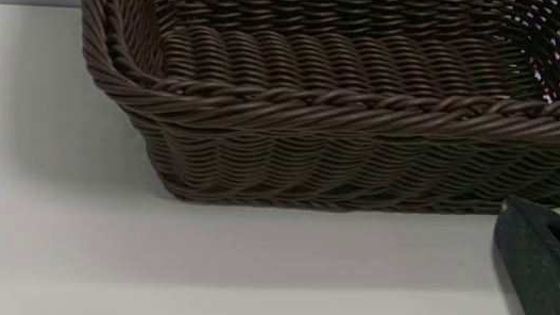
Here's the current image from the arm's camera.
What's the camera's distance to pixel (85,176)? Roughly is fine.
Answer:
0.35 metres
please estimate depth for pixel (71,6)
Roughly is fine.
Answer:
0.44 metres
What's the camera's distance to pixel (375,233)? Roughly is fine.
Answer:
0.36 metres
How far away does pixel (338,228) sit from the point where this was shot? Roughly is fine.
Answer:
0.35 metres
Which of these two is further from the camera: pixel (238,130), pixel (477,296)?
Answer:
Pixel (477,296)
